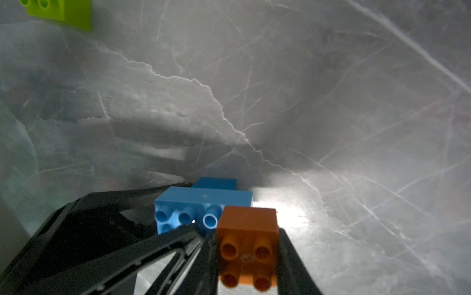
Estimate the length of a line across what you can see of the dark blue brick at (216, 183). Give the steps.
True size: about 3.4 cm
Edges: (195, 182), (236, 184)
Apparent size = sqrt((236 - 195)^2 + (184 - 182)^2) = 41 px
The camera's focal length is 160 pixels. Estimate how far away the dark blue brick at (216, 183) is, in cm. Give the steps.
Distance = focal length * true size / apparent size = 160 * 3.4 / 41 = 13.3 cm
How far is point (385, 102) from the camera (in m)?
0.11
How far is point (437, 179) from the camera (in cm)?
11.4
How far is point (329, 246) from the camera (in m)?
0.13
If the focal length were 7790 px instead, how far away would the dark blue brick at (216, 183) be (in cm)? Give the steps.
Distance = focal length * true size / apparent size = 7790 * 3.4 / 41 = 646.0 cm
